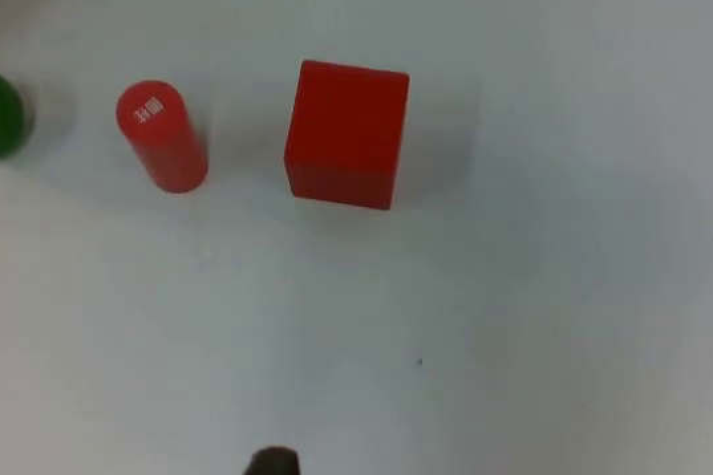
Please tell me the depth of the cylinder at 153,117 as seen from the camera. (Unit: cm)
Somewhere near 33.7 centimetres.
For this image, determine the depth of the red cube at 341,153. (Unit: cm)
Approximately 34.0 centimetres.
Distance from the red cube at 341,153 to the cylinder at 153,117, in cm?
Looks like 8.0 centimetres.
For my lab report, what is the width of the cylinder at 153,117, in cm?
Roughly 2.6 centimetres.
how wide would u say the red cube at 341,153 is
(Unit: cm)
Something like 4.7 centimetres.
